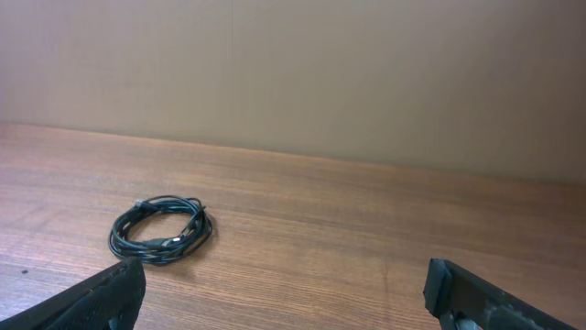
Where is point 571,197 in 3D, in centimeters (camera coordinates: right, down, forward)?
(51.6, 6.1, 53.9)

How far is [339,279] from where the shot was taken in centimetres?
33.5

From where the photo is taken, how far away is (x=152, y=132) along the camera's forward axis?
0.684 meters

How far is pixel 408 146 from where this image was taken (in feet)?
2.006

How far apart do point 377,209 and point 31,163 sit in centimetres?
61.9

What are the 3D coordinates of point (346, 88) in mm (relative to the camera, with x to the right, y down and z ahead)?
(111, -149, 583)

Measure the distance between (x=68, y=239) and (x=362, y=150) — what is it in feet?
1.702

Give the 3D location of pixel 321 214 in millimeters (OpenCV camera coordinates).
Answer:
(48, 76, 446)

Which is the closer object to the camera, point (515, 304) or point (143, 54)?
point (515, 304)

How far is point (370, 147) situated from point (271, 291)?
0.402 m

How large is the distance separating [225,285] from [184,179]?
0.826 feet

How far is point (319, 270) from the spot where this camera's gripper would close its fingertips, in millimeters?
267

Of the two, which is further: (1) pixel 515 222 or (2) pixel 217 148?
(2) pixel 217 148

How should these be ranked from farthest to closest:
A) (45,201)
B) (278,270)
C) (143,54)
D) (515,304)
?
1. (143,54)
2. (45,201)
3. (278,270)
4. (515,304)

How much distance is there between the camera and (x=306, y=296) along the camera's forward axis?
0.311 m

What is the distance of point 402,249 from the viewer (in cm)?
38.6

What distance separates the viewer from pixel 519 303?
6.6 centimetres

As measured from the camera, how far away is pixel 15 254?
1.115 ft

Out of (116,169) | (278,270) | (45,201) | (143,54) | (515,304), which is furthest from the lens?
(143,54)

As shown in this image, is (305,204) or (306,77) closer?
(305,204)

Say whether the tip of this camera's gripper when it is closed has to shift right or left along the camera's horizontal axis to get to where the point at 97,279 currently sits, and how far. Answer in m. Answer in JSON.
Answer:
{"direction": "left", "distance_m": 0.048}

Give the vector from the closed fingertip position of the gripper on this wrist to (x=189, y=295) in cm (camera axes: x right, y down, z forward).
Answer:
(-10.3, 10.0, 20.8)

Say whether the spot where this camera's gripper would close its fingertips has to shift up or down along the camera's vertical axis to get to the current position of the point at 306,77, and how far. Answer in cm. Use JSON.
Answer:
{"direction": "up", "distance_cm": 20.6}

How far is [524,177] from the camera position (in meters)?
0.603

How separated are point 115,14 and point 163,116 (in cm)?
21.7

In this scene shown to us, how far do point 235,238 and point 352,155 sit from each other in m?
0.345

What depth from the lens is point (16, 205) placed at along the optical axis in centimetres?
42.2
